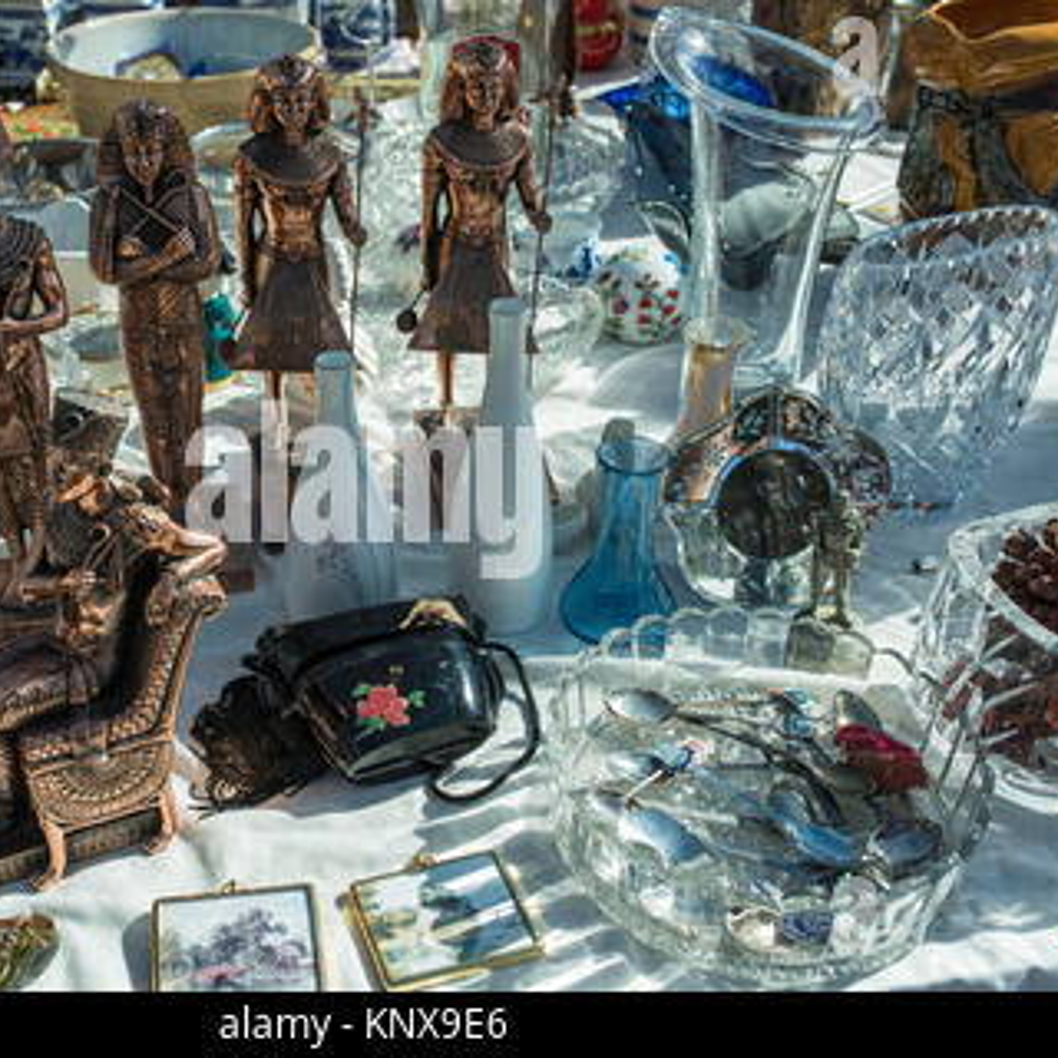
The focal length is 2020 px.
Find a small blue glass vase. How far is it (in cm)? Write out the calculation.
Position in the image: (619, 543)
Opposite edges: (600, 639), (643, 438)
Size in the image = sqrt((643 - 600)^2 + (639 - 438)^2) = 206 px
Real size: about 11.4 cm
Distance from the camera = focal length * real size / size in the image = 2020 * 11.4 / 206 = 111.8 cm
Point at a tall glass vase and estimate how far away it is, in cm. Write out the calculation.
Position in the image: (504, 490)
Opposite edges: (500, 633), (507, 299)
Size in the image = sqrt((507 - 500)^2 + (633 - 299)^2) = 334 px
Real size: about 18.1 cm
Distance from the camera = focal length * real size / size in the image = 2020 * 18.1 / 334 = 109.5 cm
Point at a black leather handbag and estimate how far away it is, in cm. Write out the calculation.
Position in the image: (362, 702)
Opposite edges: (196, 738), (520, 669)
Size in the image = sqrt((520 - 196)^2 + (738 - 669)^2) = 331 px
Real size: about 16.9 cm
Distance from the camera = focal length * real size / size in the image = 2020 * 16.9 / 331 = 103.1 cm
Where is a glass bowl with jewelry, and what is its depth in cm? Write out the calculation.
Position in the image: (758, 798)
Opposite edges: (550, 715), (957, 874)
Size in the image = sqrt((957 - 550)^2 + (874 - 715)^2) = 437 px
Real size: about 21.2 cm
Distance from the camera = focal length * real size / size in the image = 2020 * 21.2 / 437 = 98.0 cm
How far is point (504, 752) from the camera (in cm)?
104.0
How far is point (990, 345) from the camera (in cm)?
118.2
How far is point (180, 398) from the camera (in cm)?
114.4
